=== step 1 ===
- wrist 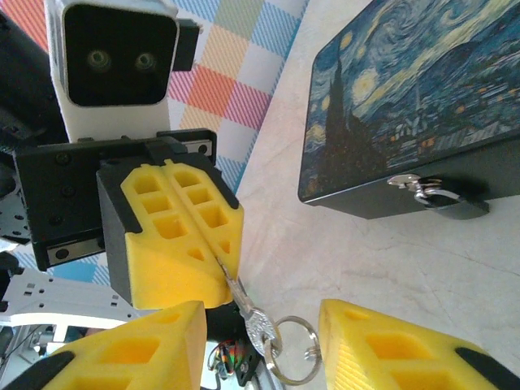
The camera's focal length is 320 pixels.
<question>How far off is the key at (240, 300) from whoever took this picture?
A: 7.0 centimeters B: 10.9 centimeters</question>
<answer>B</answer>
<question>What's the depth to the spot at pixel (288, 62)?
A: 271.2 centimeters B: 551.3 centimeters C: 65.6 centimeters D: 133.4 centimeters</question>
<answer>C</answer>
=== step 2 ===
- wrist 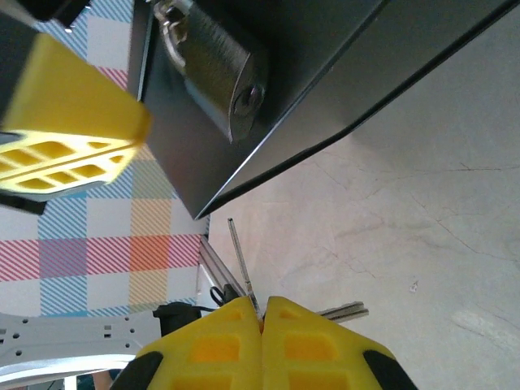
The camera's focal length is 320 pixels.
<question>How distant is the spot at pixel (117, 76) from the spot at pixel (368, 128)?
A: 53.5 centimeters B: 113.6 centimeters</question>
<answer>A</answer>
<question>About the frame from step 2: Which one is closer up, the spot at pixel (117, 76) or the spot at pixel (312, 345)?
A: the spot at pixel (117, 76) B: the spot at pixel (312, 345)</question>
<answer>B</answer>
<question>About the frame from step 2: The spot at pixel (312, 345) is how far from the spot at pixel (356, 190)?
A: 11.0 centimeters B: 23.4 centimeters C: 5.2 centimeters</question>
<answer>B</answer>
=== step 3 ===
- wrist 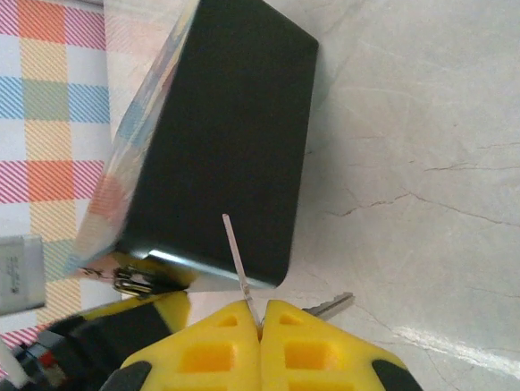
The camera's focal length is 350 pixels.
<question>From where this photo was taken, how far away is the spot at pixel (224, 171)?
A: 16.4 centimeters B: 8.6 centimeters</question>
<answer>A</answer>
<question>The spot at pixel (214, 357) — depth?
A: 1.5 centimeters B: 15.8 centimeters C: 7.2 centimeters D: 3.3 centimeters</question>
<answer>C</answer>
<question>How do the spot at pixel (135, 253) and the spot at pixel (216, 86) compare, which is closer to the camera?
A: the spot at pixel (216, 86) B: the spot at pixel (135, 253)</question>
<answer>B</answer>
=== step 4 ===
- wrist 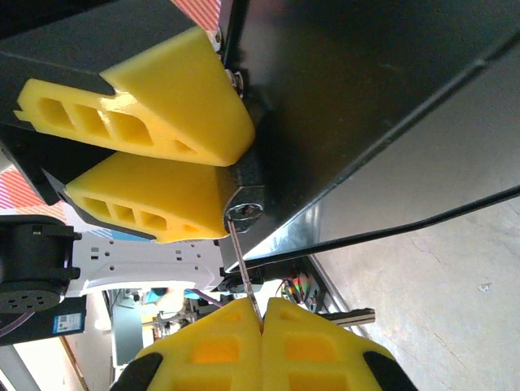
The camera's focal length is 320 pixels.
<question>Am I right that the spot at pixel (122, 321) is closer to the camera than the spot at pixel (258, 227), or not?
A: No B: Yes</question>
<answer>A</answer>
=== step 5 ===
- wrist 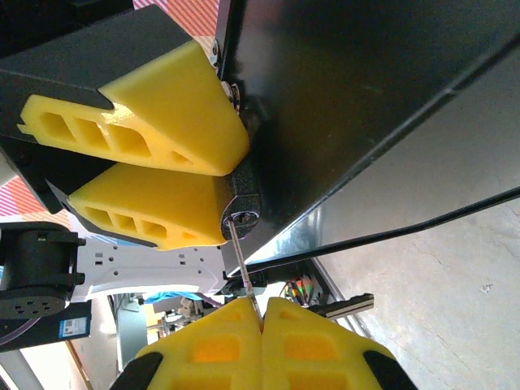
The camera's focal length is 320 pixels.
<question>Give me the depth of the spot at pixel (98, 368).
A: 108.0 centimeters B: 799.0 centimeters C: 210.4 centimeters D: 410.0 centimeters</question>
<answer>D</answer>
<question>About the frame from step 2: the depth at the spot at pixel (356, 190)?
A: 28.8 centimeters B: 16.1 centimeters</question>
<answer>A</answer>
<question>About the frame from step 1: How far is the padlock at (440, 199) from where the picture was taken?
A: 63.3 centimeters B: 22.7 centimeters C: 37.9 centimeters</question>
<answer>B</answer>
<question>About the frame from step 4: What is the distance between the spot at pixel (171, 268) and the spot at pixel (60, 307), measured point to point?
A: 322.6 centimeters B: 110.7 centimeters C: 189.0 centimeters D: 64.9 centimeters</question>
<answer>D</answer>
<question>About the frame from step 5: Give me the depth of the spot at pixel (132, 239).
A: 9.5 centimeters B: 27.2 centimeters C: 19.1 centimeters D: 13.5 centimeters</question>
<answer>D</answer>
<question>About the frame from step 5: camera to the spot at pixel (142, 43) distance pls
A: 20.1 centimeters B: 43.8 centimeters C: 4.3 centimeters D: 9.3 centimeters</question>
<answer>D</answer>
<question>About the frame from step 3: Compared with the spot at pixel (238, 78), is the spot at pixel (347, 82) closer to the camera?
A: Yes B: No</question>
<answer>B</answer>
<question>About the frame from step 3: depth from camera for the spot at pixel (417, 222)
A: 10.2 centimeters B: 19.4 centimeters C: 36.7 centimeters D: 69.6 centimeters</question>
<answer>B</answer>
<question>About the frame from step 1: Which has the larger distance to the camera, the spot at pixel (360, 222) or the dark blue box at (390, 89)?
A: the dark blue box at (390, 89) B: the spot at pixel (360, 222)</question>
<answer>B</answer>
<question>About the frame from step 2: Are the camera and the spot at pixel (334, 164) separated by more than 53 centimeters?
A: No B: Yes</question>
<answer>A</answer>
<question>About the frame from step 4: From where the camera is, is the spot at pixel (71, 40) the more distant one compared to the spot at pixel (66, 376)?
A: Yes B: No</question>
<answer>B</answer>
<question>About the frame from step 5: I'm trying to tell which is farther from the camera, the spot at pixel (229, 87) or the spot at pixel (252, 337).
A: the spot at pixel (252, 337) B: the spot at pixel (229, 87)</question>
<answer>B</answer>
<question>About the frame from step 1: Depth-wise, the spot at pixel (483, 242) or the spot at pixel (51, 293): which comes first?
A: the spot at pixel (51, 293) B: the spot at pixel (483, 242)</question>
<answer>B</answer>
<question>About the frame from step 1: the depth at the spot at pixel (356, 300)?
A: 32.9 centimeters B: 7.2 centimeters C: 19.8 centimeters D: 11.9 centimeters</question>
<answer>A</answer>
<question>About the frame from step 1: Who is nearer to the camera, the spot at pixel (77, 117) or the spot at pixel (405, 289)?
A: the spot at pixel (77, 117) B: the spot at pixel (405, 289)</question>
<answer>A</answer>
